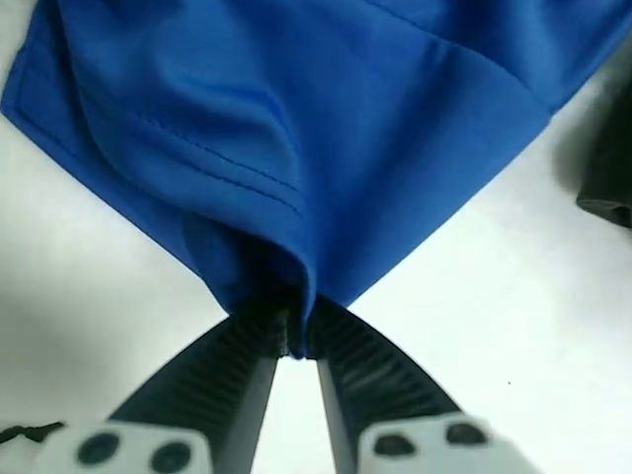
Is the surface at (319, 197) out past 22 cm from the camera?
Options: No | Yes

No

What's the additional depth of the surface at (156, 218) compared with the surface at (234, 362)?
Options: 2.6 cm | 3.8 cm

3.8 cm

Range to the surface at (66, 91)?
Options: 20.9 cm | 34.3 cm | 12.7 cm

12.7 cm

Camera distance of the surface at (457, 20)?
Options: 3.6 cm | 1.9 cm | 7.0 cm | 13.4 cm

13.4 cm

